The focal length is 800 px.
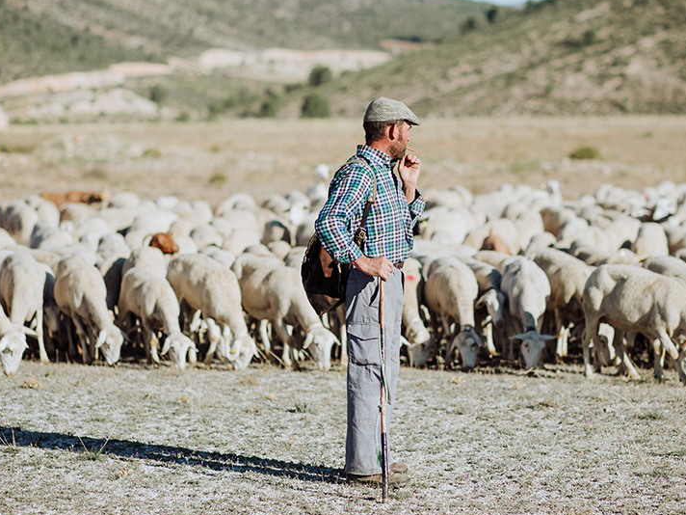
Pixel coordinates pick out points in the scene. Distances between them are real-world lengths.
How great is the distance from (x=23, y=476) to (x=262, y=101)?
250 feet

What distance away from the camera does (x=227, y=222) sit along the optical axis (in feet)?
48.1

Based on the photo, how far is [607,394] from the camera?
26.3 feet

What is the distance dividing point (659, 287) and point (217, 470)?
5307mm

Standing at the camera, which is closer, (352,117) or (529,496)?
(529,496)

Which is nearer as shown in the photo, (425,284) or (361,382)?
(361,382)

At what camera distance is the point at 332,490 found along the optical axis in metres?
5.54

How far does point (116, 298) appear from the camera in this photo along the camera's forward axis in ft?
36.3

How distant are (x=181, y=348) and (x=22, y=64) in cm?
7073

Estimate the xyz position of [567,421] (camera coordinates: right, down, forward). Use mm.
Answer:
(2019, 1475, 7086)

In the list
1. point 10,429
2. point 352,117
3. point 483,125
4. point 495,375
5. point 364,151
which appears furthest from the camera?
point 352,117

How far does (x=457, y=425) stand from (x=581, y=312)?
153 inches

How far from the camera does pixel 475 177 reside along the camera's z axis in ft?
99.7

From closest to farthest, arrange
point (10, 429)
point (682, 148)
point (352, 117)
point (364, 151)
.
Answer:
point (364, 151) → point (10, 429) → point (682, 148) → point (352, 117)

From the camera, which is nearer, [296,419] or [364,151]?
[364,151]

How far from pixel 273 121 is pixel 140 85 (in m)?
19.4

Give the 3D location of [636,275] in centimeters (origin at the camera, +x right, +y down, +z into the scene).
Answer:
(332, 20, 886)

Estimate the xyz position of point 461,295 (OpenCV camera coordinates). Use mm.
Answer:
(1481, 477, 9969)

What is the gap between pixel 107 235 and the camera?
42.3ft

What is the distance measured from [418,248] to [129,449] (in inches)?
264

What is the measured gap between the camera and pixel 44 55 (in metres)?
77.4

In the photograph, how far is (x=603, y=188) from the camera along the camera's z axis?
68.4 feet

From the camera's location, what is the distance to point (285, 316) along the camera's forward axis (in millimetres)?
9984
